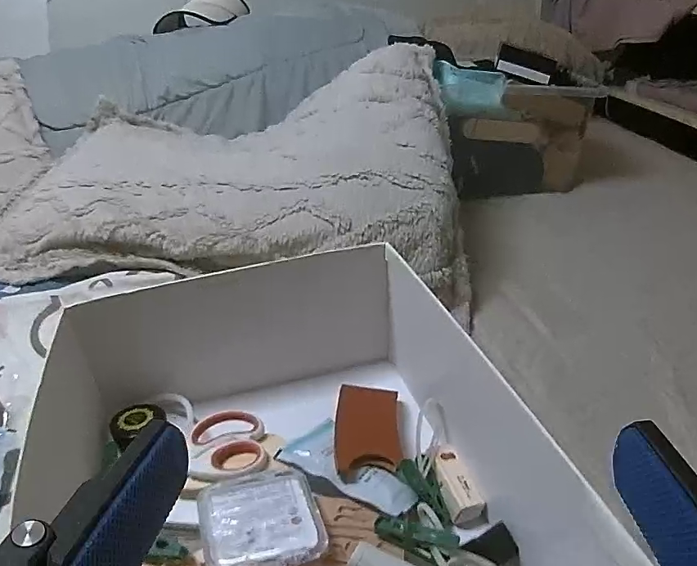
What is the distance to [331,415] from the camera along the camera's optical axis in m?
0.394

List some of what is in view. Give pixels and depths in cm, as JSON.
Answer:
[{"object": "floor", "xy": [645, 307], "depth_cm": 51.2}]

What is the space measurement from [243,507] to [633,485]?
25.1cm

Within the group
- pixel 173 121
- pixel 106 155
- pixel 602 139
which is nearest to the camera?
pixel 106 155

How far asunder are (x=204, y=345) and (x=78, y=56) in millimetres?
811

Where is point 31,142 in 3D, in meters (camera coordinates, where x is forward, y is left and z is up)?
(0.755, 0.577, 0.247)

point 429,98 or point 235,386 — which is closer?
point 235,386

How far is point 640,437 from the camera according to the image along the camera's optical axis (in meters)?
0.091

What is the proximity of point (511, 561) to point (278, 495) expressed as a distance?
148 mm

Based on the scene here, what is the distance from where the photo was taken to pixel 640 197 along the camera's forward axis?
78.7 cm

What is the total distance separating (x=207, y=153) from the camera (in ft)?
2.304

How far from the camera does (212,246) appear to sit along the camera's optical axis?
0.523m

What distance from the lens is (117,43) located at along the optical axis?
87.1 cm

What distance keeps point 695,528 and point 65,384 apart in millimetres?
356

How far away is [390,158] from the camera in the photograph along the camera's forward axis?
54.4 centimetres

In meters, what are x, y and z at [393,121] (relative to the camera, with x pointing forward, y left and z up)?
(0.583, -0.051, 0.194)

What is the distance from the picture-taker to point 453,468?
1.032 feet

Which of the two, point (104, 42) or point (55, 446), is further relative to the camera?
point (104, 42)
